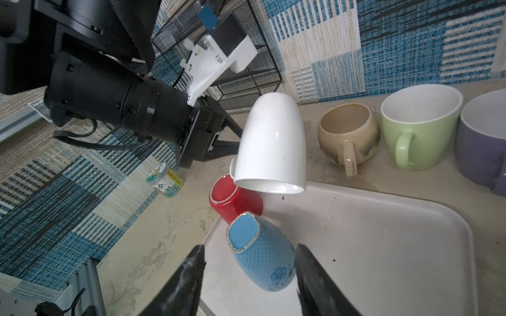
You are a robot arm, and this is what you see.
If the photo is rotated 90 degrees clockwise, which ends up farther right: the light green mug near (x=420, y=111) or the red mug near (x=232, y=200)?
the light green mug

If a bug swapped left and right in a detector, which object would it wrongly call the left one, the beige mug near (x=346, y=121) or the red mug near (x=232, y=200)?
the beige mug

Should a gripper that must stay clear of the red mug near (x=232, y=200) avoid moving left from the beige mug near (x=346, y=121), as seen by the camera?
yes

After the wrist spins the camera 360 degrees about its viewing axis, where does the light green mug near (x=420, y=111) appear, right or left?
right

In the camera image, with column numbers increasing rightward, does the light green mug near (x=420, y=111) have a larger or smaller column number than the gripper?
larger

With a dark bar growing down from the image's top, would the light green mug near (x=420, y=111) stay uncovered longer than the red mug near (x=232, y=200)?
no

